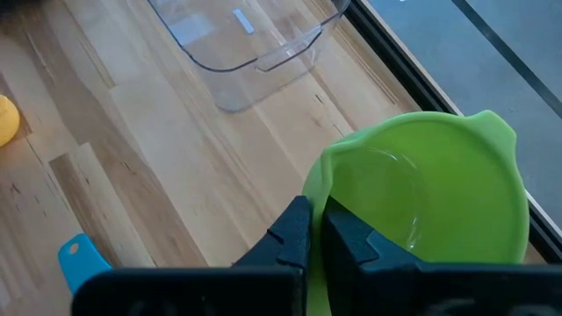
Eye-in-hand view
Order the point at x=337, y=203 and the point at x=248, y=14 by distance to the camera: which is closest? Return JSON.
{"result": "point at x=337, y=203"}
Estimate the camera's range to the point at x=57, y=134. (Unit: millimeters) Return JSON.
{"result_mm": 313}
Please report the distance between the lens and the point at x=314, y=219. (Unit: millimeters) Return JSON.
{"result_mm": 91}
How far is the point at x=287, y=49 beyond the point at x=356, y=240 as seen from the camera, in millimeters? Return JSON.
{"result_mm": 194}
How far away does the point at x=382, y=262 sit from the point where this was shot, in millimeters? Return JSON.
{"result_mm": 59}
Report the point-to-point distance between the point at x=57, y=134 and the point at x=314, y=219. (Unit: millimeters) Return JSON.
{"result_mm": 348}
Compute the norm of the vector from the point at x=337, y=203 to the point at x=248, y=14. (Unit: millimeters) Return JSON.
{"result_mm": 358}
